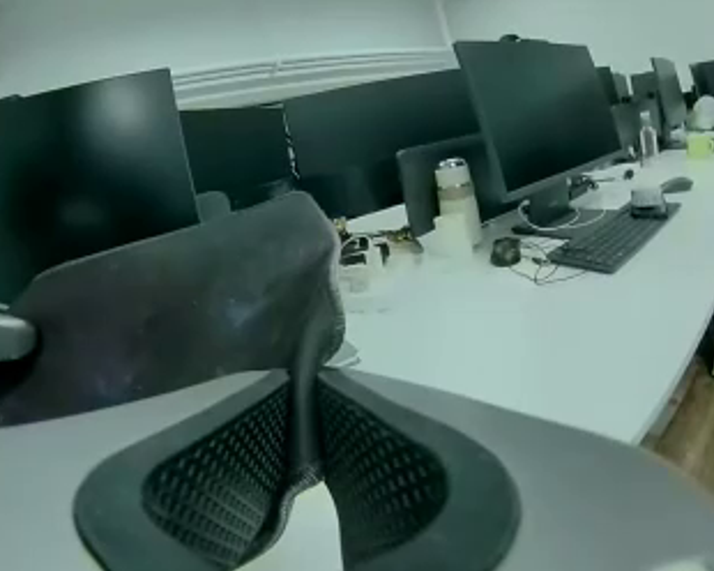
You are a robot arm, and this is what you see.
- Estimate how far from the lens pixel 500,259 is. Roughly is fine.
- ~67cm
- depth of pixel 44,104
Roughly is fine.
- ~28cm
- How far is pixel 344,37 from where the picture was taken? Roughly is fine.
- ~314cm
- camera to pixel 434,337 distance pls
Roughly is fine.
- ~49cm
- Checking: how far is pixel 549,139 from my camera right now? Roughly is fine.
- ~66cm
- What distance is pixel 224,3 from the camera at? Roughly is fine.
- ~250cm
